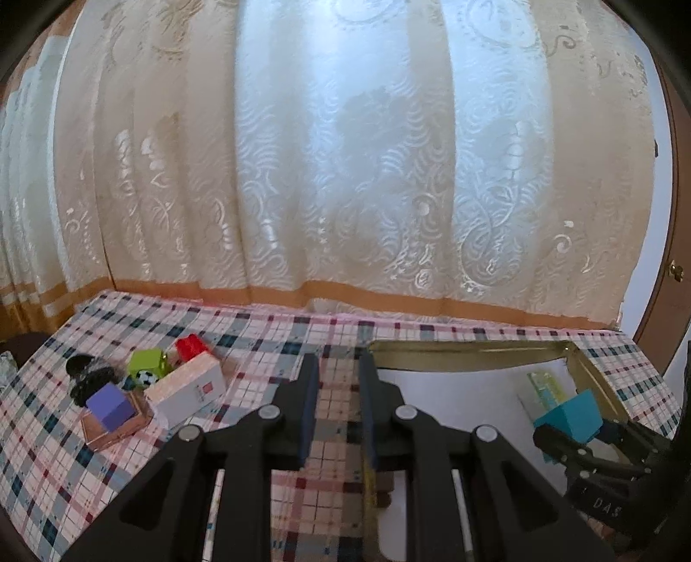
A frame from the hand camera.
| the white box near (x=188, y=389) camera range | 0.19 m |
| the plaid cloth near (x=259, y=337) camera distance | 0.32 m |
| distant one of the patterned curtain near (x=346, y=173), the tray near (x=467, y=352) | The patterned curtain |
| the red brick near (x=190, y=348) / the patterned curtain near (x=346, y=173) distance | 0.28 m |
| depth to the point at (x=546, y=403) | 0.19 m |
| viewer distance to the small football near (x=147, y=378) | 0.21 m |
